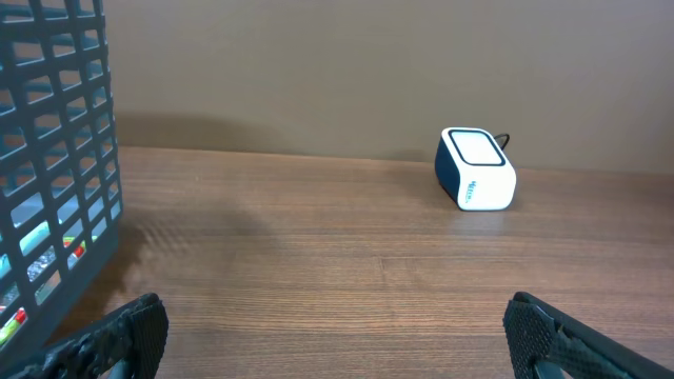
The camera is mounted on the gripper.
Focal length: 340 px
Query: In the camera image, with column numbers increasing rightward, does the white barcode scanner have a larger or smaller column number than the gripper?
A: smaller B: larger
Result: B
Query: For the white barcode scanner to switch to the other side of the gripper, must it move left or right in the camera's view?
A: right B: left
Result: B
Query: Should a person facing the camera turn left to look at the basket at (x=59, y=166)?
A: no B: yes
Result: A
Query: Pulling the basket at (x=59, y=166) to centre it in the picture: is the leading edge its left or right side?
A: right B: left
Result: A
